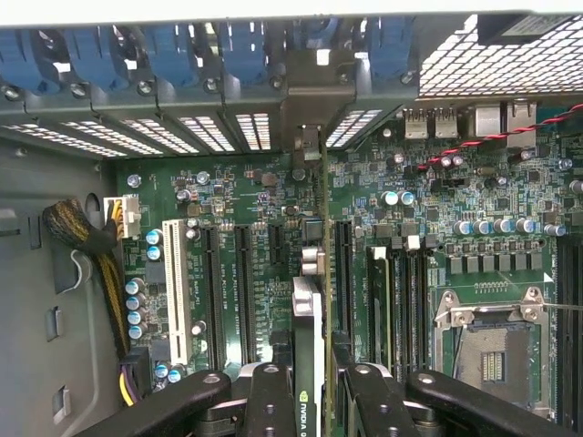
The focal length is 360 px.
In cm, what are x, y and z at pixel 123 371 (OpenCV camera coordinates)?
(-9.3, 8.3, 19.8)

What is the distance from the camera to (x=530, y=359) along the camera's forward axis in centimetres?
23.2

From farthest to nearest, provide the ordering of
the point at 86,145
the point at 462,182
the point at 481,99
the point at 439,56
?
the point at 462,182 > the point at 481,99 > the point at 86,145 > the point at 439,56

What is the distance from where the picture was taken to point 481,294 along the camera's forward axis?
0.229m

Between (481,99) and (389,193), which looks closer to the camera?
(481,99)

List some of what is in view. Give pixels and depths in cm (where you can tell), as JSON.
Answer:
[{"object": "processor socket", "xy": [492, 341], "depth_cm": 22.9}, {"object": "green motherboard", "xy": [265, 205], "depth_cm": 22.2}, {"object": "blue clips", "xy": [247, 55], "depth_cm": 9.8}, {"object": "gpu", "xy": [309, 346]}]

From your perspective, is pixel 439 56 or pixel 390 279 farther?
pixel 390 279

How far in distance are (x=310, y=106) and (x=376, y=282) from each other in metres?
0.130

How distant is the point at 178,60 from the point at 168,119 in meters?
0.033

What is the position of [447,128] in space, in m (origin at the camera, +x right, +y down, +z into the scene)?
(0.091, -0.055, 0.207)

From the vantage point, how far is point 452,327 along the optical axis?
0.747ft

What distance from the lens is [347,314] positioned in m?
0.222

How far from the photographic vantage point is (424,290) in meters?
0.225

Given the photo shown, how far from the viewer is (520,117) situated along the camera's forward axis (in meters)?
0.196

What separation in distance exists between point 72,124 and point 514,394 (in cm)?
28.8

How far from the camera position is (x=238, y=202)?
22.1cm

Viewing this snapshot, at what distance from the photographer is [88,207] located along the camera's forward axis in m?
0.200

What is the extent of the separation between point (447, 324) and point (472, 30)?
0.580 ft
